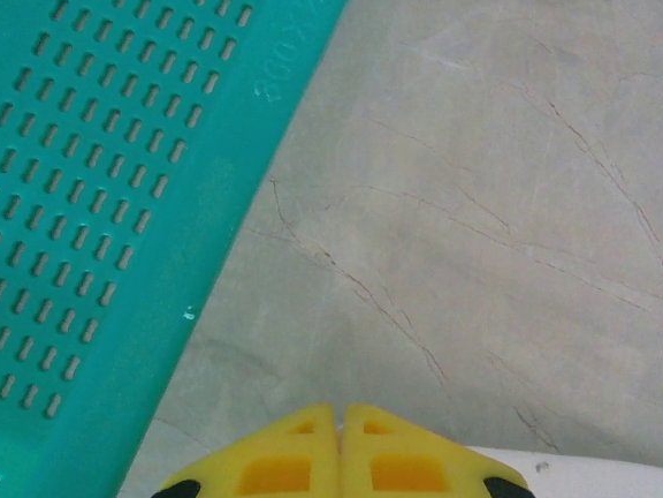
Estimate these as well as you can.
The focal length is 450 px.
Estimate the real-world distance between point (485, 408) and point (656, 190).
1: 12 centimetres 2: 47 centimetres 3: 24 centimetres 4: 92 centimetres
1: 12 centimetres
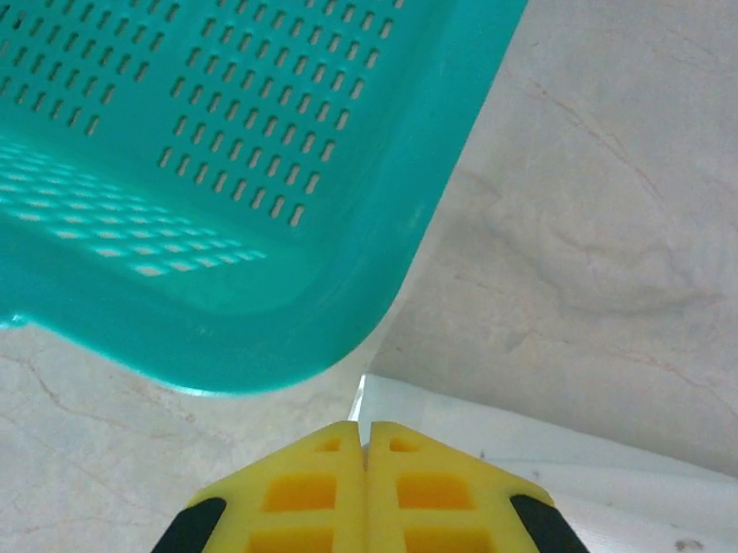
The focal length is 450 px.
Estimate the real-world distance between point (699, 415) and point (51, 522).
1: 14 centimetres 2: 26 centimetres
2: 26 centimetres
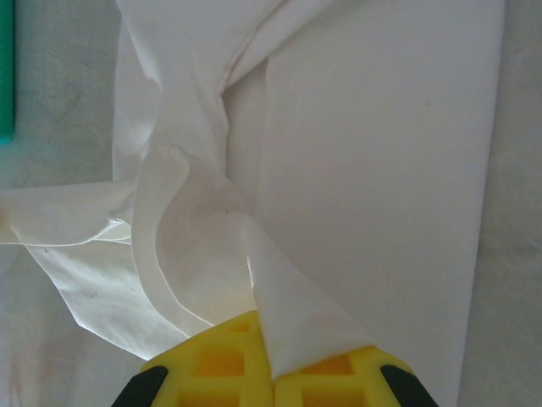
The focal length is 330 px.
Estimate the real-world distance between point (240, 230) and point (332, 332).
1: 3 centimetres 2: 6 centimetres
2: 6 centimetres
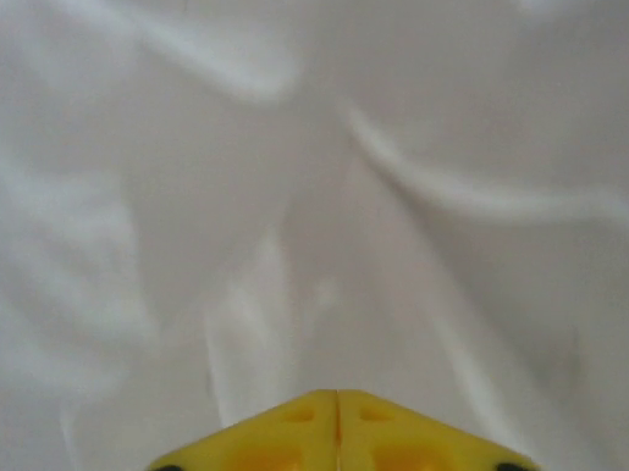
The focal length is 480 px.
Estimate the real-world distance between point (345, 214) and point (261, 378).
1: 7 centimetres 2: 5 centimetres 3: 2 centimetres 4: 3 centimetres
1: 7 centimetres
